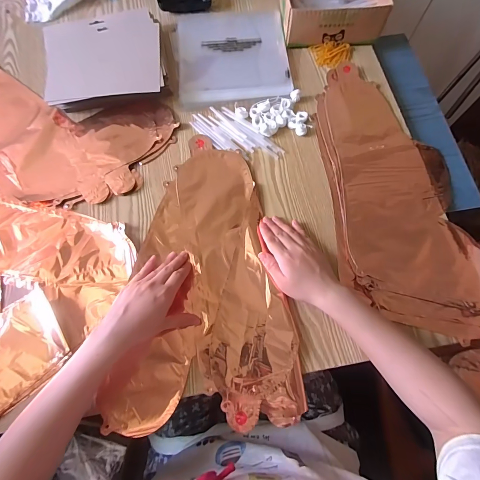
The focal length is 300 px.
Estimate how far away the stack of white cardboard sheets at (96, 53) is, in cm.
53.7
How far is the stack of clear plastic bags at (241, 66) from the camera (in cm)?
56.9
